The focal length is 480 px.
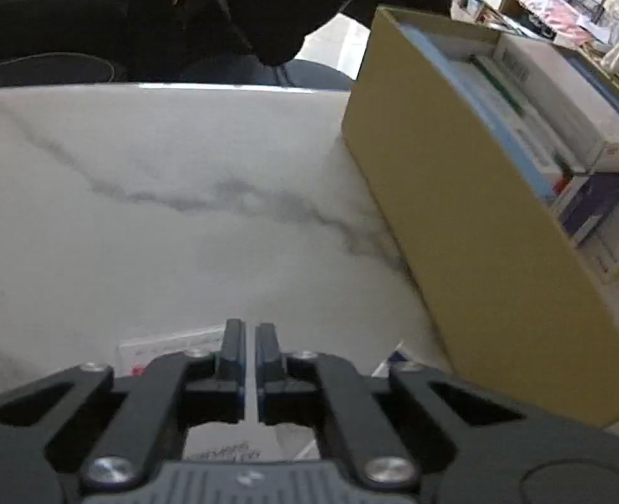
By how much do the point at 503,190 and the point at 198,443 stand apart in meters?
0.187

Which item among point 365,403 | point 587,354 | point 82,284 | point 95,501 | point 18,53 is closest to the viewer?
point 95,501

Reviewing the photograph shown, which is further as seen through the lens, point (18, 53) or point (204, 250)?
point (18, 53)

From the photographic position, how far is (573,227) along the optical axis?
0.328 metres

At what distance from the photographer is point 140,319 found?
0.782 ft

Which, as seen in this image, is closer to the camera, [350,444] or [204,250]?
[350,444]

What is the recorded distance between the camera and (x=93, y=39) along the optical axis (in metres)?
0.872

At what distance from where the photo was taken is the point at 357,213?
1.075 feet

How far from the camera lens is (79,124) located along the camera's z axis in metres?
0.317

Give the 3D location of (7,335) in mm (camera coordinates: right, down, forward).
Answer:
(-155, 46, 208)

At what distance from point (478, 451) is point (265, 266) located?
0.734ft

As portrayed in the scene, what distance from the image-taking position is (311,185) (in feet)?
1.097

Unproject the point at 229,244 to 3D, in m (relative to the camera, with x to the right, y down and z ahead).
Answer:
(-0.048, -0.005, 0.285)

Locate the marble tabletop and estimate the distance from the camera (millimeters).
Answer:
[70, 210], 267 millimeters

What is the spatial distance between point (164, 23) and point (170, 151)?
49.0 cm

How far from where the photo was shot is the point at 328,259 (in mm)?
296

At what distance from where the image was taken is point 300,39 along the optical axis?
0.864 m

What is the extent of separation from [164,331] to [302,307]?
7.9 cm
